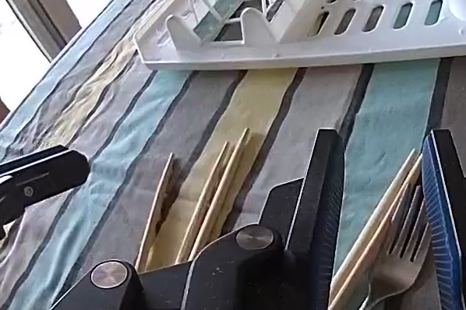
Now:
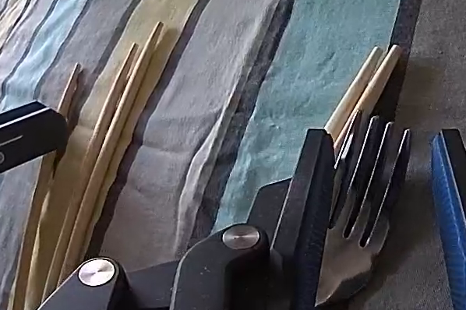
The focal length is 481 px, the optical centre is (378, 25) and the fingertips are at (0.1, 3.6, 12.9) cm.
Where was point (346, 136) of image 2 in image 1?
[398, 202]
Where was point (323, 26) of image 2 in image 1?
[376, 136]
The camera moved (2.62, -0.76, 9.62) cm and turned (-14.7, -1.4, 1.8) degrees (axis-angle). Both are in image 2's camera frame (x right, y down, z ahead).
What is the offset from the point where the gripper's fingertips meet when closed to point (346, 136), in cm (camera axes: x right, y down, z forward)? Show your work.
Same point in image 1: (398, 202)
Lens distortion: too large to triangulate
Estimated depth ≈ 13.1 cm
Right of the camera = (x - centre x) · depth / focal length = (346 - 378) · 13.1 / 481 = -0.9 cm
Down from the camera = (y - centre y) · depth / focal length = (136 - 25) · 13.1 / 481 = 3.0 cm
From the fingertips = (right, down, depth) - fingertips = (-0.9, 3.0, 13.1) - (0.1, 3.6, 12.9) = (-1.0, -0.6, 0.2) cm
Between the fingers? yes
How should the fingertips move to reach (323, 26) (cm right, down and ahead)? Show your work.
Same point in image 1: (376, 136)
Lens distortion: small
Corrected for the turn = (376, 136) rotated by (14.7, 1.4, -1.8) degrees = (389, 11)
Parallax in x = 389 - 323 = 66 px
Pixels from centre = 389 - 378 = 11 px
Depth = (focal length · move right - pixels from centre · move ahead) / parallax = (481 · 2.62 - 11 · 9.62) / 66 = (1260.22 - 105.82) / 66 = 1154.4 / 66 = 17.5 cm
Right of the camera = (x - centre x) · depth / focal length = (323 - 378) · 17.5 / 481 = -2.0 cm
Down from the camera = (y - centre y) · depth / focal length = (26 - 25) · 17.5 / 481 = 0.0 cm
From the fingertips = (right, down, depth) - fingertips = (-2.0, 0.0, 17.5) - (0.1, 3.6, 12.9) = (-2.1, -3.6, 4.6) cm
Between the fingers? no
